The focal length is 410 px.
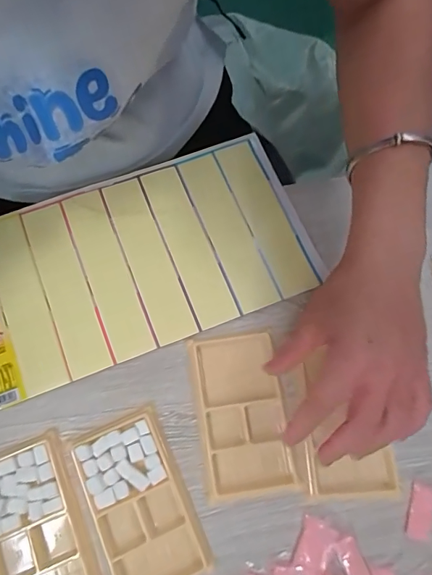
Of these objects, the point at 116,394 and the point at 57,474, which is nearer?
the point at 57,474

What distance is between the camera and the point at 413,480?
0.342 meters

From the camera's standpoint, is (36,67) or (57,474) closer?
(36,67)

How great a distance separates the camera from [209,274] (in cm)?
37.7

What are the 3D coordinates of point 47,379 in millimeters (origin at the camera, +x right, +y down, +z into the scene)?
(-145, 79, 341)

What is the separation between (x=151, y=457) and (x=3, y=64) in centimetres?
29.1

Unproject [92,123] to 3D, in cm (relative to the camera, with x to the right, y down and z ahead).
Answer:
(-7.9, -10.5, 26.0)

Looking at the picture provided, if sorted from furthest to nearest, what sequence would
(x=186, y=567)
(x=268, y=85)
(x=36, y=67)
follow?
(x=268, y=85) → (x=186, y=567) → (x=36, y=67)

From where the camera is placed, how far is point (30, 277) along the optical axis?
367mm

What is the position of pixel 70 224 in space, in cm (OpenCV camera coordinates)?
(-13.9, -6.0, 38.3)

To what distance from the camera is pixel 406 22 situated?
0.292 meters

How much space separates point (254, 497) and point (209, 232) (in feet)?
0.774

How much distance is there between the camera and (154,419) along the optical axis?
343 mm

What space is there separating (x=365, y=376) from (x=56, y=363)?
0.248 metres

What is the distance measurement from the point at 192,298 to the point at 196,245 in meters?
0.052

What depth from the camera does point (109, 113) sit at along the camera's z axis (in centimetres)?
26.0

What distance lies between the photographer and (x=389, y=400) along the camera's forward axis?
270mm

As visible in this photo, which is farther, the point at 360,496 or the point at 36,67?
the point at 360,496

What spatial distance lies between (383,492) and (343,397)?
128 mm

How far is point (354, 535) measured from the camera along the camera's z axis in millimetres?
328

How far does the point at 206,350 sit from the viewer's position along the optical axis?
36.1cm

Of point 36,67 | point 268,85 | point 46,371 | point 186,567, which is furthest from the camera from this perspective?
point 268,85
